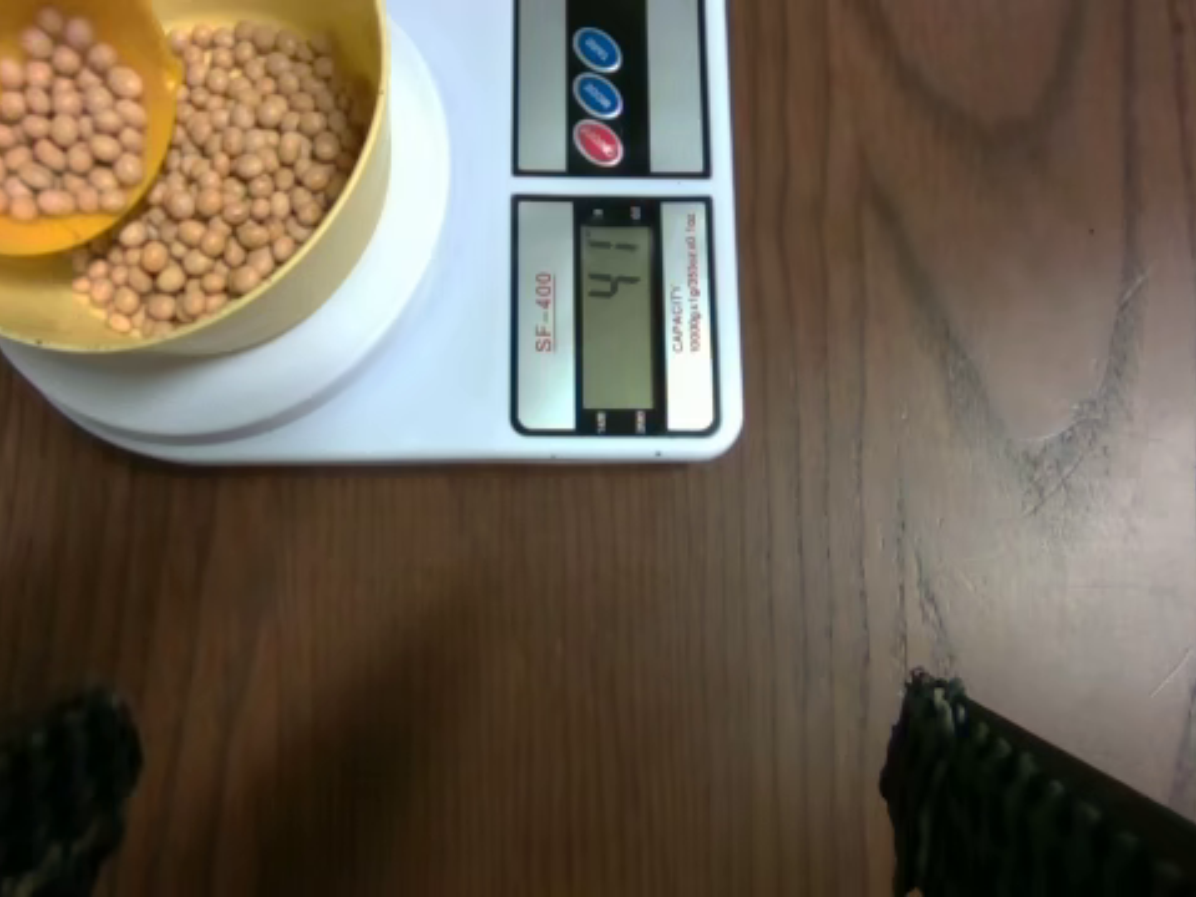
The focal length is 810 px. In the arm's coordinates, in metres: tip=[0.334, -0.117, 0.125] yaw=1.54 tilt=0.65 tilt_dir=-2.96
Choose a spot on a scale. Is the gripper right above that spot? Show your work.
Scale: at (519, 337)
Where the gripper would land: (583, 659)
Gap right in the picture: about -0.016 m
Gap up in the picture: about 0.084 m
Picture right, in the arm's axes = (cos(yaw), sin(yaw)) = (cos(1.54), sin(1.54)) = (0.031, 1.000)
Picture up, in the arm's axes = (-sin(yaw), cos(yaw)) = (-1.000, 0.031)
Move = gap right * picture right + gap up * picture up = -0.016 * (0.031, 1.000) + 0.084 * (-1.000, 0.031) = (-0.084, -0.013) m
Goal = tip + move = (0.334, -0.117) + (-0.084, -0.013) = (0.250, -0.130) m
Length of the move = sqrt((-0.084)^2 + (-0.013)^2) = 0.085 m
Lined up (within 0.02 m)? 0.085 >= 0.02, so no
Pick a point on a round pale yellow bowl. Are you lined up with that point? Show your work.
Round pale yellow bowl: at (8, 295)
Where the gripper would land: (583, 659)
Gap right in the picture: about -0.127 m
Gap up in the picture: about 0.083 m
Picture right, in the arm's axes = (cos(yaw), sin(yaw)) = (cos(1.54), sin(1.54)) = (0.031, 1.000)
Picture up, in the arm's axes = (-sin(yaw), cos(yaw)) = (-1.000, 0.031)
Move = gap right * picture right + gap up * picture up = -0.127 * (0.031, 1.000) + 0.083 * (-1.000, 0.031) = (-0.087, -0.124) m
Goal = tip + move = (0.334, -0.117) + (-0.087, -0.124) = (0.247, -0.241) m
Length of the move = sqrt((-0.087)^2 + (-0.124)^2) = 0.151 m
Lined up (within 0.02 m)? 0.151 >= 0.02, so no
